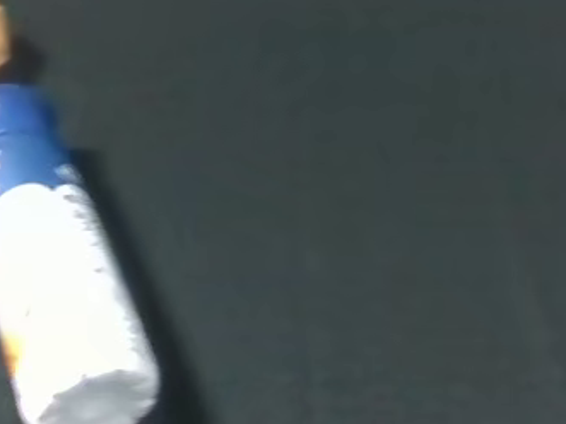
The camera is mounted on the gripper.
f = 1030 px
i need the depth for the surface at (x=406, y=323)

42.1 cm

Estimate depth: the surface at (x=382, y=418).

39.1 cm

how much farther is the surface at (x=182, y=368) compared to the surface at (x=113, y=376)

5.6 cm

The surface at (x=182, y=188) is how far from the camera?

49.2 cm

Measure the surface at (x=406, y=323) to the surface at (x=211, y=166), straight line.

13.5 cm

